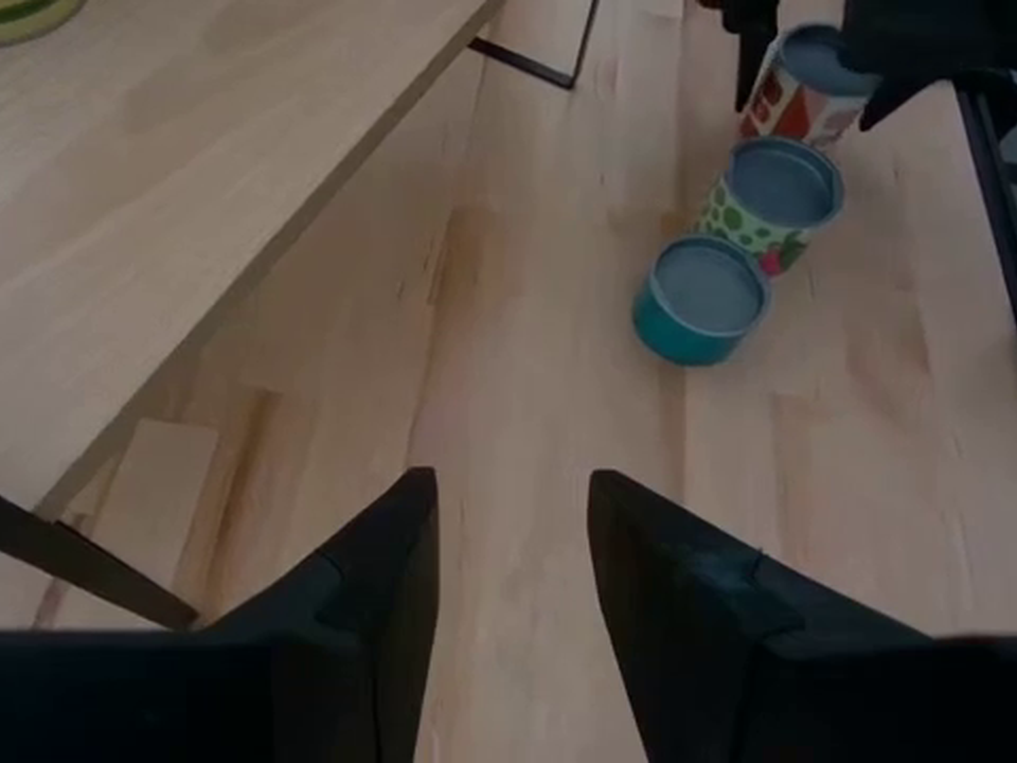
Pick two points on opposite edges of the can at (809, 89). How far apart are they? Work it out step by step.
True span ~ 6.0 cm
Endpoints: (763, 71), (861, 111)
Span in the image = sqrt((861 - 763)**2 + (111 - 71)**2) = 106 px
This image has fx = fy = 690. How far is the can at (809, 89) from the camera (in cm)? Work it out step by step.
Depth = focal length * true span / span in the image = 690 * 6.0 / 106 = 39.1 cm
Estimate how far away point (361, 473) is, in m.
0.33
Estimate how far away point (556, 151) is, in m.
0.43
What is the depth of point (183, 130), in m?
0.22
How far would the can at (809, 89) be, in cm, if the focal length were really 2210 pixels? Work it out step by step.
Depth = focal length * true span / span in the image = 2210 * 6.0 / 106 = 125.1 cm
